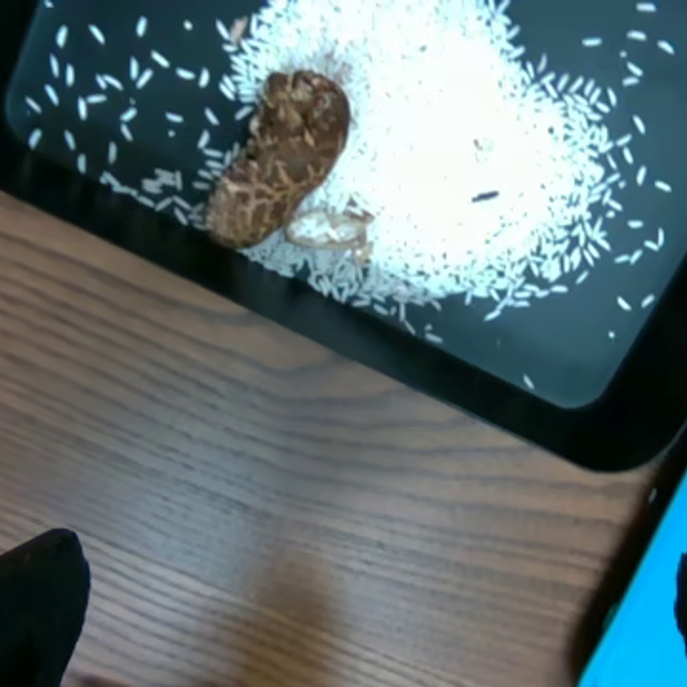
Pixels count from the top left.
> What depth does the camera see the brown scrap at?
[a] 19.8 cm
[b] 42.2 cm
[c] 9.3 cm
a
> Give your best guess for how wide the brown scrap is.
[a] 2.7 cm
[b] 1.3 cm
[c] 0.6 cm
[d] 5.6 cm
a
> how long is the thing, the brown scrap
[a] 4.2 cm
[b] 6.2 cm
b
